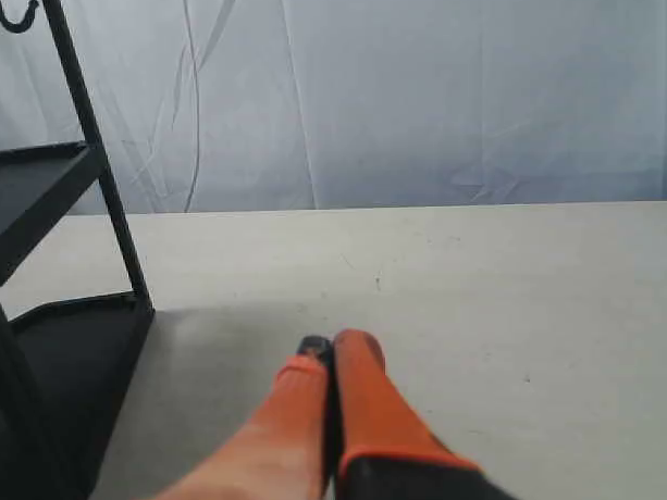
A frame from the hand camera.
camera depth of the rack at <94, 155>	43.1 cm
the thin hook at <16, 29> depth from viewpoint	75.2 cm
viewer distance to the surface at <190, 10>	72.2 cm
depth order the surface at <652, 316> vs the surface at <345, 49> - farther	the surface at <345, 49>
